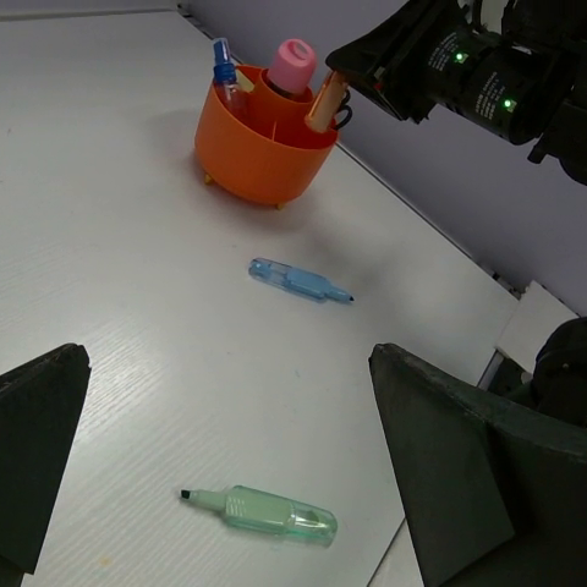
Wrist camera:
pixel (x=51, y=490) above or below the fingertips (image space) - below
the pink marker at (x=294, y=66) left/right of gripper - right
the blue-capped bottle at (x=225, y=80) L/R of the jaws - left
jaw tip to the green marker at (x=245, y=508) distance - 22.0 centimeters
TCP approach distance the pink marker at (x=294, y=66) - 37.9 centimeters
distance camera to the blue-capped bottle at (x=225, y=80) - 47.7 centimeters
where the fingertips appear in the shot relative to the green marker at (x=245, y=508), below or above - above
